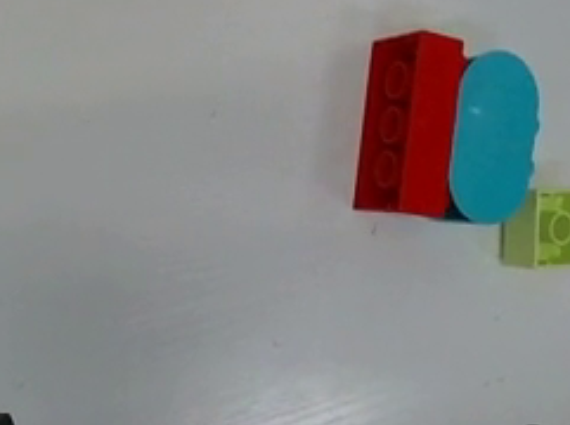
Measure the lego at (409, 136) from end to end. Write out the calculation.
Real size ≈ 6.2 cm
Edge pixels: (401, 211), (422, 31)
Size in the image = √((422 - 401)² + (211 - 31)²) = 181 px
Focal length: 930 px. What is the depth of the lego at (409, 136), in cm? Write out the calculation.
Depth = focal length × real size / size in the image = 930 × 6.2 / 181 = 31.9 cm
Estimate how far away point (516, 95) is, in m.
0.342
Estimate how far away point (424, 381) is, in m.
0.380
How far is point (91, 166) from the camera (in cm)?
30.1
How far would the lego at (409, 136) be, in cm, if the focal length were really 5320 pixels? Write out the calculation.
Depth = focal length × real size / size in the image = 5320 × 6.2 / 181 = 182.2 cm
